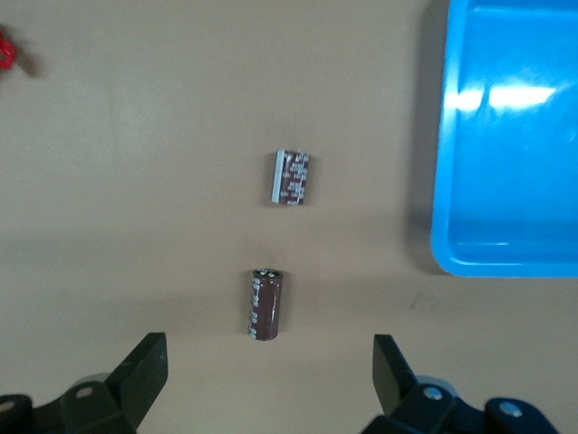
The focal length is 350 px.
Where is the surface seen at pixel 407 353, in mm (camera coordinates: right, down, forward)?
(121, 137, 362)

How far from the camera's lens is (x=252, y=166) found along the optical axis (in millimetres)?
326

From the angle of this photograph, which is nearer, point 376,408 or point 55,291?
point 55,291

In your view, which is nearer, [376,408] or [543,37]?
[543,37]

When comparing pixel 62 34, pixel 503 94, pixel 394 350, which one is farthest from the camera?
pixel 503 94

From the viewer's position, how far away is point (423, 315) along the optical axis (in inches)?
14.03

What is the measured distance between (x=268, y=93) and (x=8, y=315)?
1.082 feet

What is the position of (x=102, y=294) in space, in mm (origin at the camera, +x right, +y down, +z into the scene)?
(-185, 72, 339)

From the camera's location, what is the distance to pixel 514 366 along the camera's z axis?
1.214 feet

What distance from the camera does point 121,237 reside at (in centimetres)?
33.1

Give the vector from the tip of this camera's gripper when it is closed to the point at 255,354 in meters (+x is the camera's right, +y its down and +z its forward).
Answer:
(-0.027, 0.074, 0.192)

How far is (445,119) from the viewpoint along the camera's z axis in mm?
294

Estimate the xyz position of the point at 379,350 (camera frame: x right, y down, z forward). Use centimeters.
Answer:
(3.5, 5.1, 13.7)

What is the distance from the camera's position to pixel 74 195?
0.323m

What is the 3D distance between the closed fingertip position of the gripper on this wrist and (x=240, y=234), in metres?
0.183

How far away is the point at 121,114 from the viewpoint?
31.4 centimetres

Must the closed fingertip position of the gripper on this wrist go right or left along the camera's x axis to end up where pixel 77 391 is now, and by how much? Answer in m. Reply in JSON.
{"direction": "left", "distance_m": 0.054}

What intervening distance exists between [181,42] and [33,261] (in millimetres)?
248

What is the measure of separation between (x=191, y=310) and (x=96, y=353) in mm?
106

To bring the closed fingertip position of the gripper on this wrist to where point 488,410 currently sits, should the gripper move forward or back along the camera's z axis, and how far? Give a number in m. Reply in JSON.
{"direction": "back", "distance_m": 0.068}

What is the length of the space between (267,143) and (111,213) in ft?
0.528

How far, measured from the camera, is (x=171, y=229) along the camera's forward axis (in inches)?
13.08

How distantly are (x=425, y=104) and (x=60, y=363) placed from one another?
0.437 meters

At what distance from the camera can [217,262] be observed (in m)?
0.339

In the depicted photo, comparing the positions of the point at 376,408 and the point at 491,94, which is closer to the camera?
the point at 491,94

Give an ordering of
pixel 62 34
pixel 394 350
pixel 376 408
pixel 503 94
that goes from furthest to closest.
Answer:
pixel 376 408
pixel 503 94
pixel 62 34
pixel 394 350

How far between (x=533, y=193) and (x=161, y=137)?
35.9 centimetres
